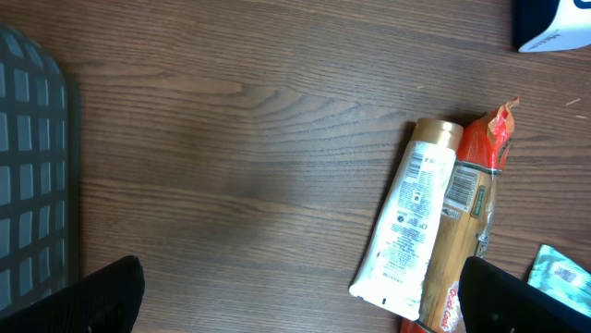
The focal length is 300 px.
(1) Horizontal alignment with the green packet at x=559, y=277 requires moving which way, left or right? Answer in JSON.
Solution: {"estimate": "right"}
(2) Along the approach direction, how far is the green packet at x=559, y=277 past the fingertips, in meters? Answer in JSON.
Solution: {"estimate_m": 0.195}
